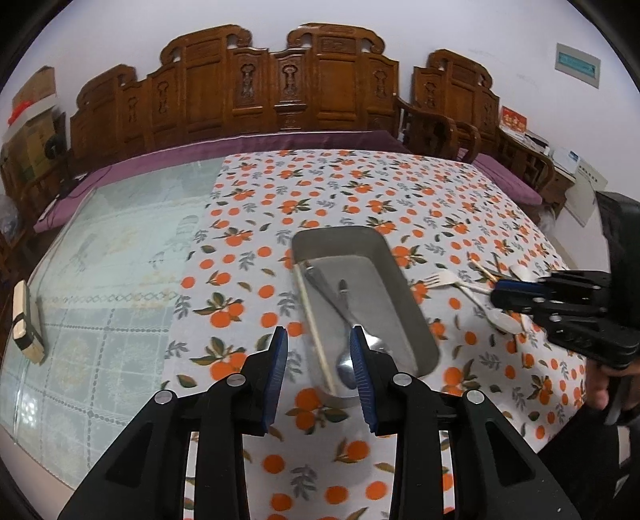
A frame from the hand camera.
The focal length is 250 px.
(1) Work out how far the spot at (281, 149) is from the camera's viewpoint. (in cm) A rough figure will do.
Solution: Roughly 93 centimetres
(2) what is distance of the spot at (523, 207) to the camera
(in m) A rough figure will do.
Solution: Roughly 0.90 metres
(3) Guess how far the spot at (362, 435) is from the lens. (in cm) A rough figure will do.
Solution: Roughly 20 centimetres
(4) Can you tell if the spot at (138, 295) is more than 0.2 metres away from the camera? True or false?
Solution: True
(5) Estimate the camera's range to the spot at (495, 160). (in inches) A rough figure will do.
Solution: Roughly 47 inches
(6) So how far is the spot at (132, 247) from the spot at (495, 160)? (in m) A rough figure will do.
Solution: Roughly 1.84 metres
